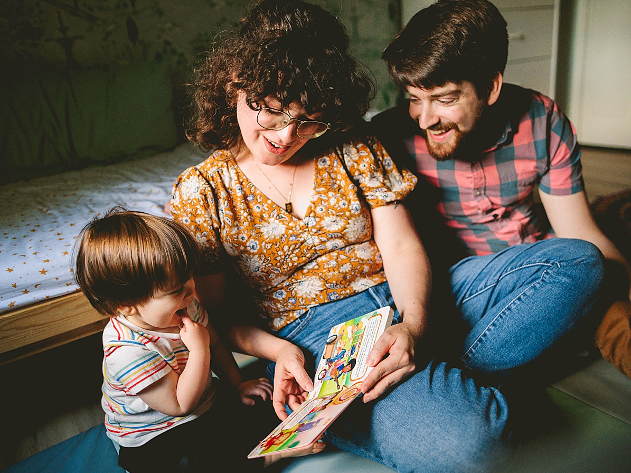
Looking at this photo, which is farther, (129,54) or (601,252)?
(129,54)

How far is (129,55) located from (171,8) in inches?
12.5

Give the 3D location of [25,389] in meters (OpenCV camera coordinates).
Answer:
(-0.84, 0.45, 1.40)

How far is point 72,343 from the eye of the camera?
63.3 inches

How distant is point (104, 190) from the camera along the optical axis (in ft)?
4.97

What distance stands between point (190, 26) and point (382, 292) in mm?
1959

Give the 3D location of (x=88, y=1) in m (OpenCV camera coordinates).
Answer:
(-0.98, -1.02, 2.08)

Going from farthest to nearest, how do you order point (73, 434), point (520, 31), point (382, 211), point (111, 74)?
point (520, 31), point (111, 74), point (73, 434), point (382, 211)

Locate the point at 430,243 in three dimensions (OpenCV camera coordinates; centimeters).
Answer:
(31, 2, 124)

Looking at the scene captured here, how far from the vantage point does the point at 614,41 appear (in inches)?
120

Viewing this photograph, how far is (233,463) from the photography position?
0.86 metres

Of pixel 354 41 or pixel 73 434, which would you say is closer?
pixel 73 434

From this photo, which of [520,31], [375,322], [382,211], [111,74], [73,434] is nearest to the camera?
[375,322]

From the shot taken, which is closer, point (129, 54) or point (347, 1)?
point (129, 54)

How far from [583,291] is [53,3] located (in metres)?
2.23

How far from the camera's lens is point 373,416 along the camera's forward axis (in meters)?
0.79

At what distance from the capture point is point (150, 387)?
82 centimetres

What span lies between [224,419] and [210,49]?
747mm

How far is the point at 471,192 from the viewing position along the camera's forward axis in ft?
3.78

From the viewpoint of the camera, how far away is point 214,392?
0.95 meters

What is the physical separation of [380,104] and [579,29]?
1.61 metres

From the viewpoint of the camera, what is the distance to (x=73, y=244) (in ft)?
3.86

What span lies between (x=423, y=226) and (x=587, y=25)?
9.37 feet
